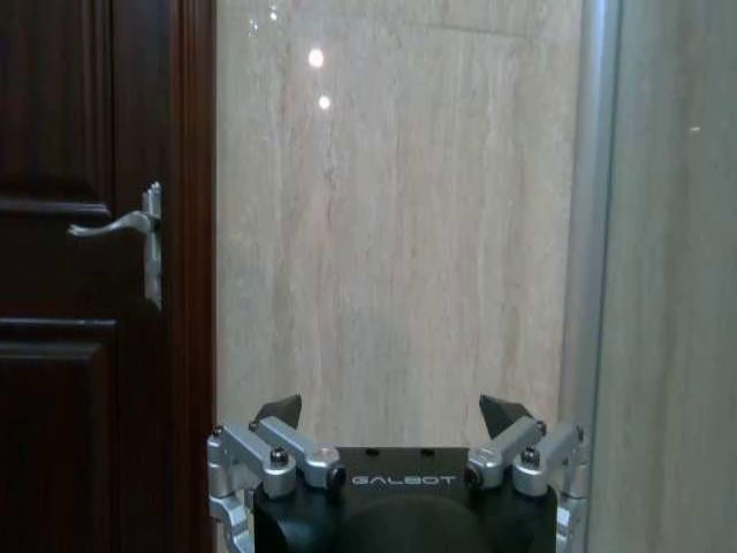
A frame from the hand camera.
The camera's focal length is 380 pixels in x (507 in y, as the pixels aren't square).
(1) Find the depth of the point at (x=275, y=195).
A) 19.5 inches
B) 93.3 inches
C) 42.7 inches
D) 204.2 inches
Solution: A
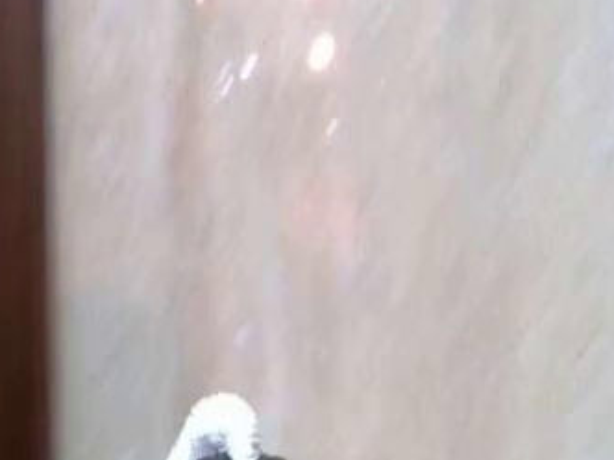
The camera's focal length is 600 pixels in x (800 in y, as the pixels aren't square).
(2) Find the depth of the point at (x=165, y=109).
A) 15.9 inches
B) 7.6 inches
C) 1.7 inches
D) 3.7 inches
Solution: A
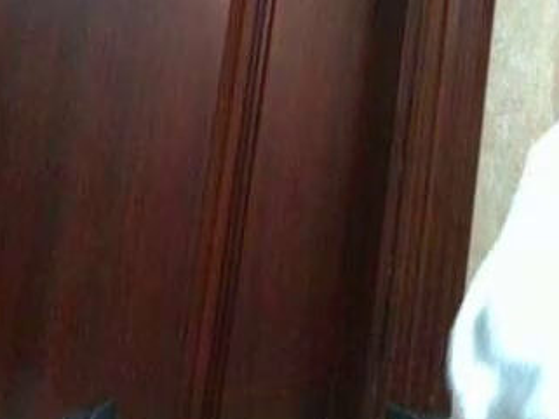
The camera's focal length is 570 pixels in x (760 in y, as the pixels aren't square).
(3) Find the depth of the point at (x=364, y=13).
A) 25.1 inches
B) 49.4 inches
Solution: A
